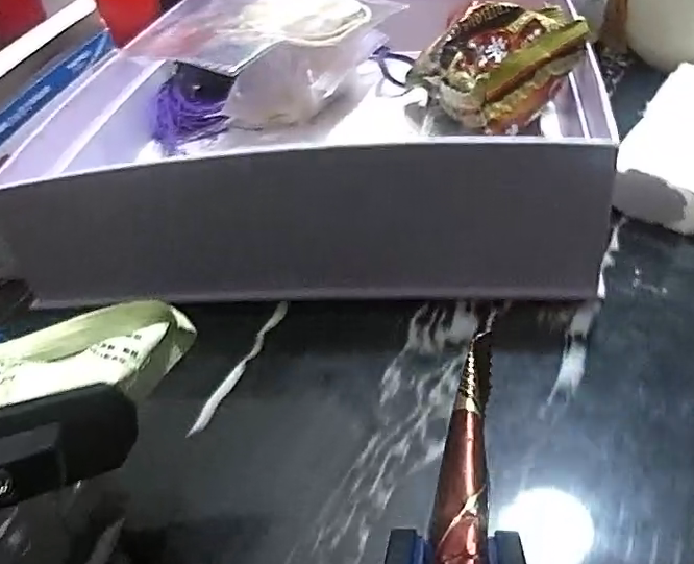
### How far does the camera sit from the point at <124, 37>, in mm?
327 millimetres

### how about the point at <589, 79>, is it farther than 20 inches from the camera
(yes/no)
No

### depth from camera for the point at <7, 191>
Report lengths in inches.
8.2 inches

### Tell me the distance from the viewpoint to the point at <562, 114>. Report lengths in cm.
25.9 centimetres

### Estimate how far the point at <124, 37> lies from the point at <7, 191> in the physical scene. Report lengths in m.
0.156 metres

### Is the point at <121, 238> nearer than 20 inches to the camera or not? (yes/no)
Yes

